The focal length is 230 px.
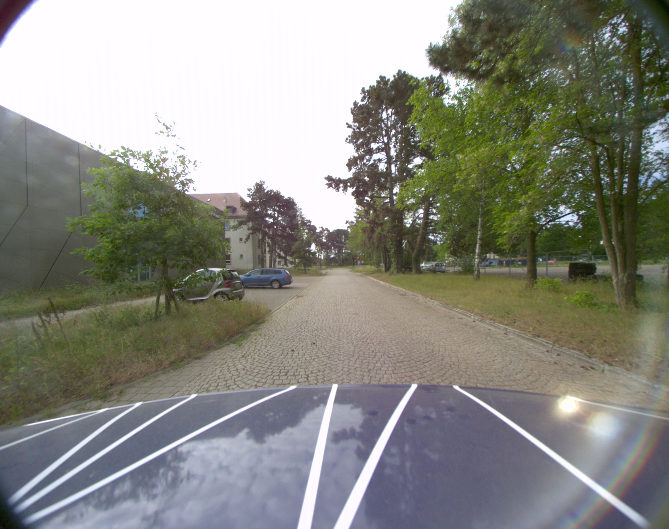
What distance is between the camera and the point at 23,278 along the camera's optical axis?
1289 centimetres

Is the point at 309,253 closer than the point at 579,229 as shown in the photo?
No

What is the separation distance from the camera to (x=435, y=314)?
792 cm

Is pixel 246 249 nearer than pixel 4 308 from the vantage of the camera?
No

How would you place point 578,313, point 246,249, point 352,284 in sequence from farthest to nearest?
1. point 246,249
2. point 352,284
3. point 578,313

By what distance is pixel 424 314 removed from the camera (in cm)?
772

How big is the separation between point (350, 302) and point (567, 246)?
27.5ft

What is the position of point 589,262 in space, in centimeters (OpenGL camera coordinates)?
(1353, 26, -1253)

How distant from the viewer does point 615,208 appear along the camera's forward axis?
5546mm

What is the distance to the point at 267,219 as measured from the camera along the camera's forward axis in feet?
168

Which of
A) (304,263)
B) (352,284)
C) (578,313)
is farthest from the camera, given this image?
(304,263)

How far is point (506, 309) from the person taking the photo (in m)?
6.57

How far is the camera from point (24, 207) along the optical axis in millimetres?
13037

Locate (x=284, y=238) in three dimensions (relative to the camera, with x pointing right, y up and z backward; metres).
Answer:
(-10.16, 5.67, -46.12)

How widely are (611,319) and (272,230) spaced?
5085 centimetres

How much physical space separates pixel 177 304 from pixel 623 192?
12178 millimetres

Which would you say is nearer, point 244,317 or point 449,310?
point 244,317

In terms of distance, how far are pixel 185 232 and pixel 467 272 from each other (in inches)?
891

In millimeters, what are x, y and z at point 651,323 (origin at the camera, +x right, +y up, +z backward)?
(6164, -1089, -4581)

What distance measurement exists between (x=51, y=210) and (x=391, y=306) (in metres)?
20.8

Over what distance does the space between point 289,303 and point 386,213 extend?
10498 millimetres

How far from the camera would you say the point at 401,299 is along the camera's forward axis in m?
11.2

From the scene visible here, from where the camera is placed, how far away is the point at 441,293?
10605mm
